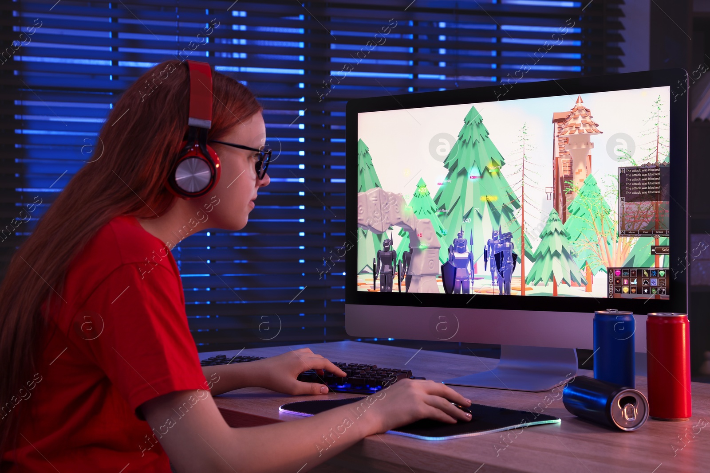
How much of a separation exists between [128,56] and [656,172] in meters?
1.58

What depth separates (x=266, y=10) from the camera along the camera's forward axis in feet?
6.45

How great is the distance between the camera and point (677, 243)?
3.30 ft

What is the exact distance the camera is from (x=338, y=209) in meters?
2.00

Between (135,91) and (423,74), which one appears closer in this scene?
(135,91)

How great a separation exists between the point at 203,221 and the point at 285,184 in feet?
3.48

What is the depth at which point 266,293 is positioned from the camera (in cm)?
194

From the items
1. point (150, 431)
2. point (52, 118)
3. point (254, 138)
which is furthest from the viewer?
point (52, 118)

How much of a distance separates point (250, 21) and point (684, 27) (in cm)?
148

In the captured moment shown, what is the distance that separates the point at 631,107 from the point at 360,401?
0.70 meters

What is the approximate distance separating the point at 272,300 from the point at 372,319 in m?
0.75

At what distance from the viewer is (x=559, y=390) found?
1037mm

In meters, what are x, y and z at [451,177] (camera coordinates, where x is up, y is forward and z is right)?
(0.12, 1.18, 0.20)

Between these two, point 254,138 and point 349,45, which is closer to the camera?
point 254,138

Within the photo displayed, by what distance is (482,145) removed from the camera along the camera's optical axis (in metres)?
1.16

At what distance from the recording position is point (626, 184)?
3.41 feet

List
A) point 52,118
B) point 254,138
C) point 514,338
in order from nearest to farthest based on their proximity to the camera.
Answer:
point 254,138, point 514,338, point 52,118

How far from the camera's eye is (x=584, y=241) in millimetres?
1070

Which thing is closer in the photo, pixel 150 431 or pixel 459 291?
pixel 150 431

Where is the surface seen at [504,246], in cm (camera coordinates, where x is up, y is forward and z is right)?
(-2, 114, 29)

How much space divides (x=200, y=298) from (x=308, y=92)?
77 centimetres

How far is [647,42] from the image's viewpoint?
80.9 inches

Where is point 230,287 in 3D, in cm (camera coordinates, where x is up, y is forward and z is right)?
(-17, 192, -41)
